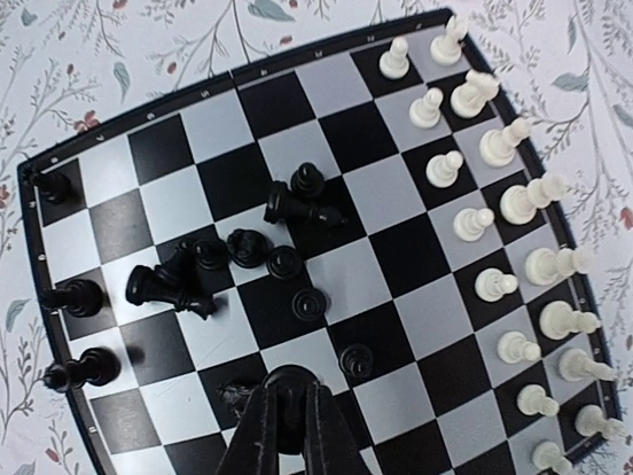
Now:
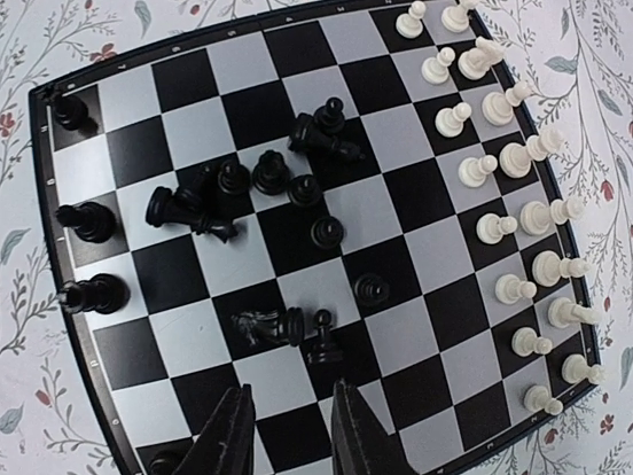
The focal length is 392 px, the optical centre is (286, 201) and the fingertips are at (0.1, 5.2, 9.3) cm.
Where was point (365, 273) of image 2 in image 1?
[352, 344]
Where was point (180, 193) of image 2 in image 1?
[157, 272]
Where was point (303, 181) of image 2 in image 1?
[277, 257]
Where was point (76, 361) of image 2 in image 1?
[77, 427]
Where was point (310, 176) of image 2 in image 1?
[286, 247]
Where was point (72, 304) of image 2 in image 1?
[58, 385]
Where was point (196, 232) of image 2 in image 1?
[176, 309]
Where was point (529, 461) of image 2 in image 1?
out of view
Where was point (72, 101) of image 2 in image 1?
[55, 178]
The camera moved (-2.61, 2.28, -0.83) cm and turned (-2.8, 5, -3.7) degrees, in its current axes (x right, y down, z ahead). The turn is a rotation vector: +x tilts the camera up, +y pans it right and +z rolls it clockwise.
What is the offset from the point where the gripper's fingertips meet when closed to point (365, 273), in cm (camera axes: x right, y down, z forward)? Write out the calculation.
In image 1: (352, 344)
Lens distortion: small
With the camera's turn undone = (352, 344) rotated by (2.8, -5, 3.7) degrees = (308, 324)
Disparity in x = 308 − 365 = -57 px
Pixels from centre = 308 − 286 = 22 px
Depth = (focal length × move right − pixels from centre × move ahead) ÷ disparity = (392 × (-2.61) − 22 × (-0.83)) ÷ (-57) = (-1023.12 − (-18.26)) ÷ (-57) = -1004.86 ÷ (-57) = 17.6 cm
Right of the camera = (x − centre x) × depth ÷ focal length = (365 − 286) × 17.6 ÷ 392 = 3.5 cm
Down from the camera = (y − centre y) × depth ÷ focal length = (273 − 201) × 17.6 ÷ 392 = 3.2 cm
Offset = (right, down, depth) − fingertips = (3.5, 3.2, 17.6) − (0.1, 5.2, 9.3) = (3.4, -2.0, 8.3) cm
Is that point where the fingertips would close? no
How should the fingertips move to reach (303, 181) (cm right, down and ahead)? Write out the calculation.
In image 1: (277, 257)
Lens distortion: small
With the camera's turn undone = (277, 257) rotated by (2.8, -5, 3.7) degrees = (240, 236)
Disparity in x = 240 − 303 = -63 px
Pixels from centre = 240 − 286 = -46 px
Depth = (focal length × move right − pixels from centre × move ahead) ÷ disparity = (392 × (-2.61) − (-46) × (-0.83)) ÷ (-63) = (-1023.12 − 38.18) ÷ (-63) = -1061.3 ÷ (-63) = 16.8 cm
Right of the camera = (x − centre x) × depth ÷ focal length = (303 − 286) × 16.8 ÷ 392 = 0.7 cm
Down from the camera = (y − centre y) × depth ÷ focal length = (181 − 201) × 16.8 ÷ 392 = -0.9 cm
Offset = (right, down, depth) − fingertips = (0.7, -0.9, 16.8) − (0.1, 5.2, 9.3) = (0.6, -6.1, 7.5) cm
Is that point where the fingertips would close? no
